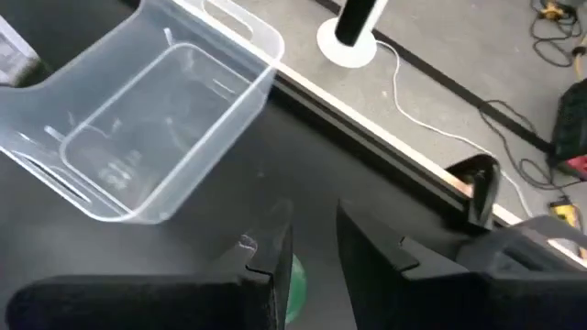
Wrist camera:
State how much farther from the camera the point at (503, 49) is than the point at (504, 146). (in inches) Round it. Approx. 9 inches.
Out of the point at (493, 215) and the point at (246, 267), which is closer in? The point at (246, 267).
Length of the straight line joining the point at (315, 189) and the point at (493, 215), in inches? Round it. Approx. 7 inches.
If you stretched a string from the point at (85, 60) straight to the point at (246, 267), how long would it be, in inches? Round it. Approx. 11 inches.
